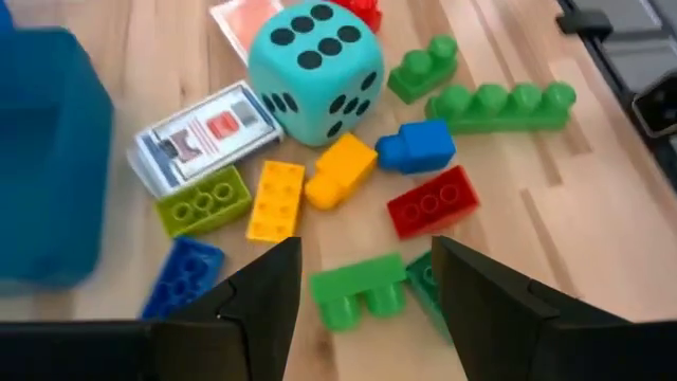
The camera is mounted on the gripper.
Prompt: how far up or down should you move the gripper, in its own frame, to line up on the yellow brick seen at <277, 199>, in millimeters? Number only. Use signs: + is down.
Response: 36

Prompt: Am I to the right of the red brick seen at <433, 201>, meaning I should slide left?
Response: No

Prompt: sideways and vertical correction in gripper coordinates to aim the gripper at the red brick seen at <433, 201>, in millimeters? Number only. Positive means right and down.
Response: 59, 38

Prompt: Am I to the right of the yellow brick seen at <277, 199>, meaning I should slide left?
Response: Yes

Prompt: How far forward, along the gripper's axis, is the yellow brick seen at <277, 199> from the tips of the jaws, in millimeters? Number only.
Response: 143

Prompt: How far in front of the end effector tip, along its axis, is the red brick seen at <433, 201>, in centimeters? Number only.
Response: 14.4

